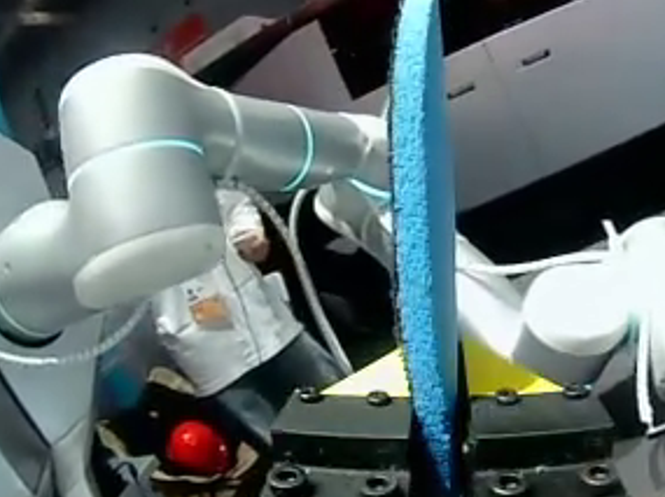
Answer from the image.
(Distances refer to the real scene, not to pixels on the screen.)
The point at (64,64) lies at a distance from the point at (591,225) of about 7.08 m.
As the crow flies, the point at (556,339) to the point at (619,36) is 2.31 m.
Taking depth into account, the point at (470,183) and the point at (290,87) are 1.14 m apart.
